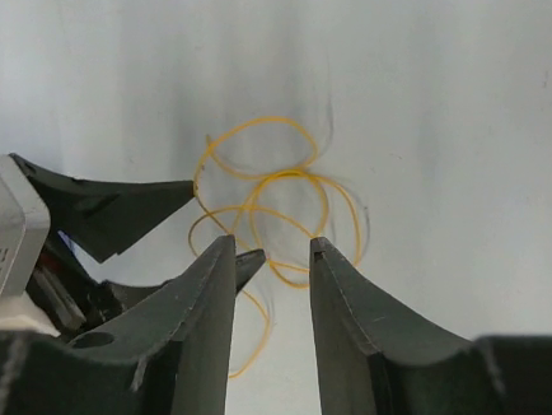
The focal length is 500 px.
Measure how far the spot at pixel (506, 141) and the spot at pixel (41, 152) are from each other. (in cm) 38.2 centimeters
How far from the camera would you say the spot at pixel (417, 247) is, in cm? 30.6 centimeters
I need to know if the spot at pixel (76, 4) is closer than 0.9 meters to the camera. Yes
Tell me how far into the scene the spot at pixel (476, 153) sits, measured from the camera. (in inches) 11.1 inches
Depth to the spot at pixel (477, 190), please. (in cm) 28.5 centimeters
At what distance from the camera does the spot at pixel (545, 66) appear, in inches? 10.2 inches
